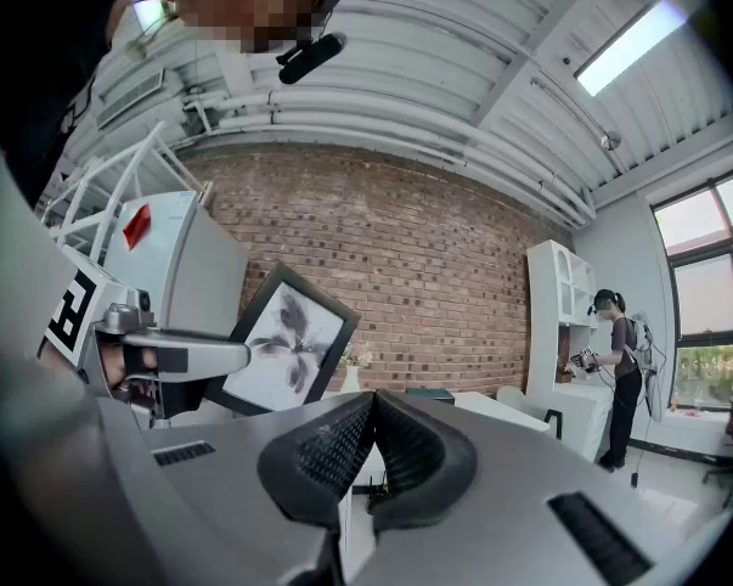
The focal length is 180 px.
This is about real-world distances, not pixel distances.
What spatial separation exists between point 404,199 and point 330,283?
0.838 metres

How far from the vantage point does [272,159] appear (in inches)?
48.24

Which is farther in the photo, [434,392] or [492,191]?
[492,191]

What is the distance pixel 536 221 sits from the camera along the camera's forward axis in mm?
1496

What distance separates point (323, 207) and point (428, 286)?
900 millimetres

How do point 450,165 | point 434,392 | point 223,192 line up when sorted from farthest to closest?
point 450,165
point 223,192
point 434,392

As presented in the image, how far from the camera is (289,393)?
0.170 meters

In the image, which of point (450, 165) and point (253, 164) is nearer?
point (253, 164)

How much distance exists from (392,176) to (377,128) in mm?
416

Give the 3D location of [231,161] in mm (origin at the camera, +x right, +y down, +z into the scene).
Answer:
(-1154, -1124, 1185)

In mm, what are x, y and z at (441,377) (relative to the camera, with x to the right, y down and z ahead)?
(502, 566, 1104)

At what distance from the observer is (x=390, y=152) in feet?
4.458

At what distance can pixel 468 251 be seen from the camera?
4.230ft

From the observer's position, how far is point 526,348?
1.231 m

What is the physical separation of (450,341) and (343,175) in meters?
1.433

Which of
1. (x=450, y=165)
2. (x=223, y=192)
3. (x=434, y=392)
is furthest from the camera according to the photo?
(x=450, y=165)

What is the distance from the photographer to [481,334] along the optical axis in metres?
1.190

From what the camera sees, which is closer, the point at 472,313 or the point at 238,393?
the point at 238,393

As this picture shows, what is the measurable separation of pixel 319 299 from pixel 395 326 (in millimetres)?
975

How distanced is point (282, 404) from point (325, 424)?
13.5 cm

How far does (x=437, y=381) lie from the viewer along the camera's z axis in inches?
43.14

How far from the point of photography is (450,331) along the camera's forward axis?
116.4cm

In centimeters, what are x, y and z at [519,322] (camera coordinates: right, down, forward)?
(129.0, 24.4, 125.6)
